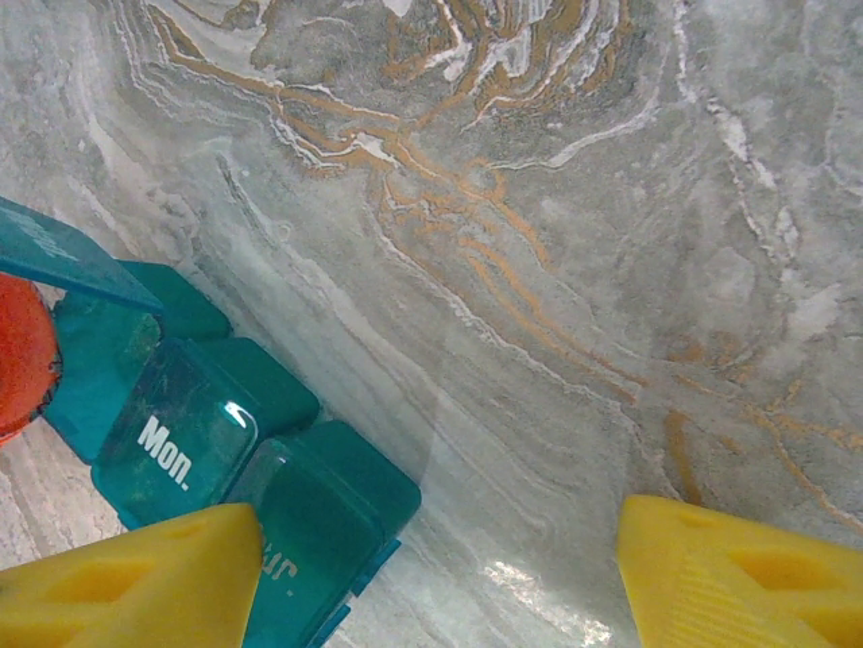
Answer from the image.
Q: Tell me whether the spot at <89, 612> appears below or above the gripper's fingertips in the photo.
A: below
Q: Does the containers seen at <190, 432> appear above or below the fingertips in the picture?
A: above
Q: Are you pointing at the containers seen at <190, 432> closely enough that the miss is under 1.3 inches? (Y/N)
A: N
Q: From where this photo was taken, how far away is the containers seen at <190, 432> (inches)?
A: 3.8 inches
